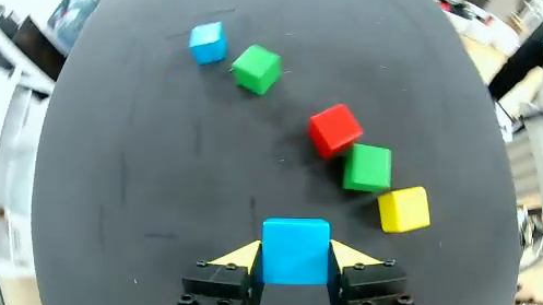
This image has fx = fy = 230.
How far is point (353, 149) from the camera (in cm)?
17.4
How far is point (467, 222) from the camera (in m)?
0.187
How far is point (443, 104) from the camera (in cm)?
22.5
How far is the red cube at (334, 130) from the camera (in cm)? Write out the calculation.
Real span ≈ 3.4 cm
Edge pixels: (322, 111), (345, 148)
Span in the image = √((345 - 322)² + (148 - 111)²) = 44 px
Distance = focal length × real span / span in the image = 230 × 3.4 / 44 = 17.8 cm
